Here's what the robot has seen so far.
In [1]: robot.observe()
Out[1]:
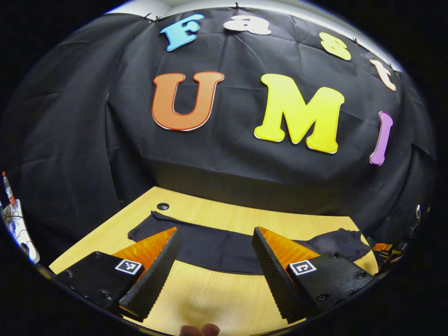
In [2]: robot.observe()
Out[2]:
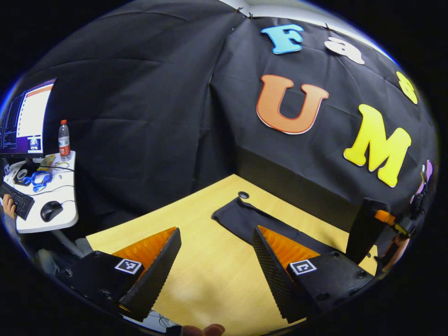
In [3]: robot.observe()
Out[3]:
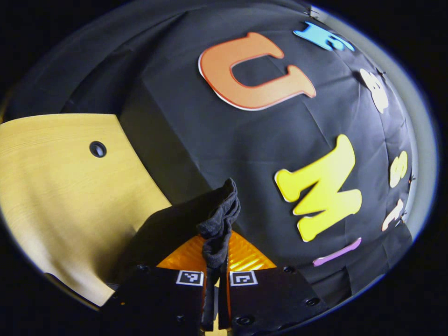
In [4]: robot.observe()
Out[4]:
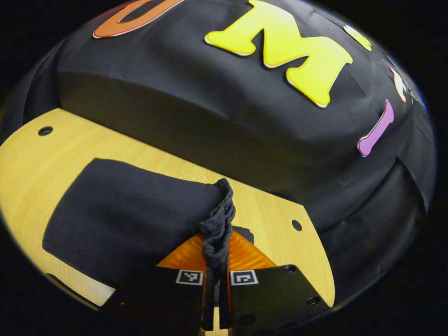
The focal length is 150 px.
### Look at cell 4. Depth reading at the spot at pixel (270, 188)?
19.7 inches

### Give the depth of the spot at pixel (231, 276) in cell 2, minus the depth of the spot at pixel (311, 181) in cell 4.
-8.1 inches

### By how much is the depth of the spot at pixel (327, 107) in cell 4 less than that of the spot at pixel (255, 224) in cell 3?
5.4 inches

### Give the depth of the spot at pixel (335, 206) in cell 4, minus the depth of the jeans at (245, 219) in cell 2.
3.0 inches

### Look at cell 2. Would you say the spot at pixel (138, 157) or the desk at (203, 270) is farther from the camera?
the spot at pixel (138, 157)

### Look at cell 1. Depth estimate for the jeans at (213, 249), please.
15.4 inches

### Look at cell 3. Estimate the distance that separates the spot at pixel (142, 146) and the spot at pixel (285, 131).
16.9 inches

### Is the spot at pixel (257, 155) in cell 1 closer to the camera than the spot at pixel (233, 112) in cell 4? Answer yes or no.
no

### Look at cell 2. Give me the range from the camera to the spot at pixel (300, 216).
23.7 inches

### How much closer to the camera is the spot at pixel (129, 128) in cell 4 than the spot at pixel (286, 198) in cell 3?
2.6 inches

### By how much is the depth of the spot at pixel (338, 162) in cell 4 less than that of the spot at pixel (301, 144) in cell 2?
6.0 inches

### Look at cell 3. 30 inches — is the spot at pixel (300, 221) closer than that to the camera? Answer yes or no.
yes

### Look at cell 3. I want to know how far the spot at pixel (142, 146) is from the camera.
16.6 inches

